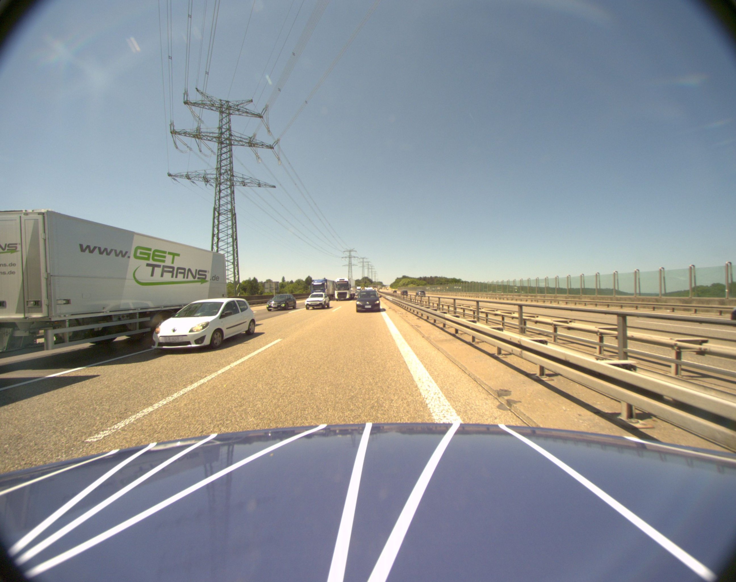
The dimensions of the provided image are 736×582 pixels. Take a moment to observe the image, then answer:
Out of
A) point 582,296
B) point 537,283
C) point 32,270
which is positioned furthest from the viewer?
point 537,283

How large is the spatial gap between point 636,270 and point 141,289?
3514cm

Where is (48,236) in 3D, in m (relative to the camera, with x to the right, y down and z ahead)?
(-7.25, -1.30, 5.84)

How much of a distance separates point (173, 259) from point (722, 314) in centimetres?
3244

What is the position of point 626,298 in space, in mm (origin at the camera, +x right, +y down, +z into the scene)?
(24170, 448, 24264)

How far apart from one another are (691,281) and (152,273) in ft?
110

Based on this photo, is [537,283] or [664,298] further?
[537,283]

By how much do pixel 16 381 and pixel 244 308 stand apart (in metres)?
5.35

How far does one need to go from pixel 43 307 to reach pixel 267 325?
8.17m

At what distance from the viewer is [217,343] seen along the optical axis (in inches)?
302

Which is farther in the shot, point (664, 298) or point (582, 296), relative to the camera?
point (582, 296)

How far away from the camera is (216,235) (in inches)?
2782

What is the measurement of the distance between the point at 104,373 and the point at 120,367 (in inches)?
21.4

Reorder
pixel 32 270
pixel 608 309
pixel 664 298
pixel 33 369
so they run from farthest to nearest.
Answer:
pixel 608 309 → pixel 664 298 → pixel 33 369 → pixel 32 270

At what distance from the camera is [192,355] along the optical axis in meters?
7.50

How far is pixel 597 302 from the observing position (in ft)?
85.6

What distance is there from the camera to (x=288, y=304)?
24.4 m

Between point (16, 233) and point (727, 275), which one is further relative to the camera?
point (727, 275)

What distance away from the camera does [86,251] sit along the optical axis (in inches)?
256

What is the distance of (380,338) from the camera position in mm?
9016

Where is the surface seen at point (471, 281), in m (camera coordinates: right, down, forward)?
(25.02, -2.97, 63.52)

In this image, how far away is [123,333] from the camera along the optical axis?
9101 millimetres

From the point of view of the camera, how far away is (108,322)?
7820 mm
